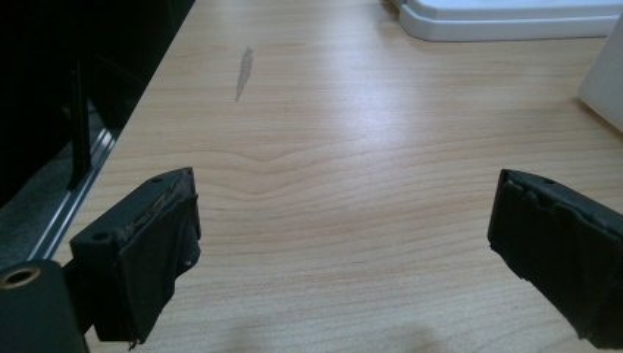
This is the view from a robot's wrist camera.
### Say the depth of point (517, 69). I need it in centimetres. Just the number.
26.8

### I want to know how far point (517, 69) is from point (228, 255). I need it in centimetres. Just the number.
27.7

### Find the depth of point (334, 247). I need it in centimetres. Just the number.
14.3

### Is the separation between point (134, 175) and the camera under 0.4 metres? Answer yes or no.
Yes.

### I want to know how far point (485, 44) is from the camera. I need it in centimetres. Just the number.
30.4

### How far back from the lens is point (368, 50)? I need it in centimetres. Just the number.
29.2

